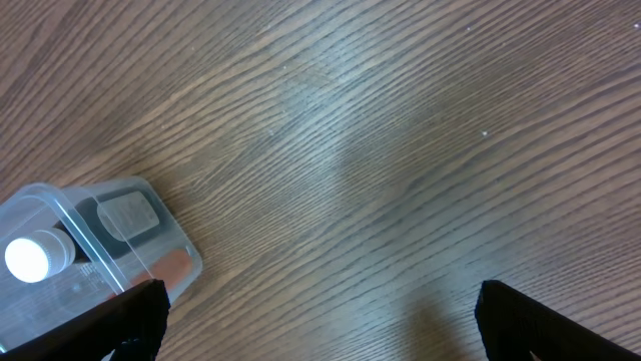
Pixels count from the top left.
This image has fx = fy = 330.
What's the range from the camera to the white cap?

19.8 cm

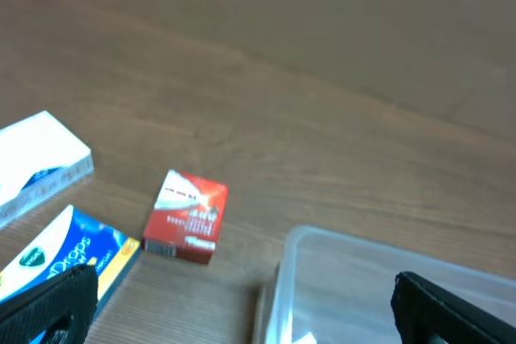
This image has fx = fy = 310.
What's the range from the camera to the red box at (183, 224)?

31.6 cm

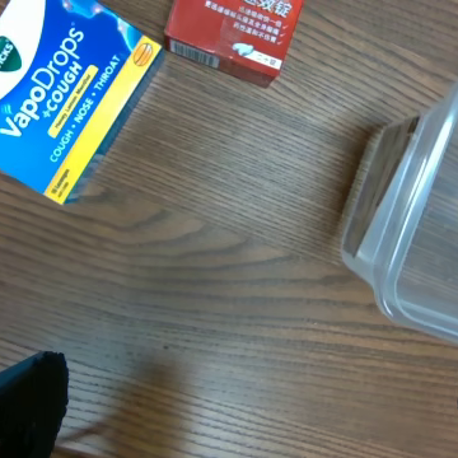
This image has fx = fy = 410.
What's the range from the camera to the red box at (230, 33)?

24.5 cm

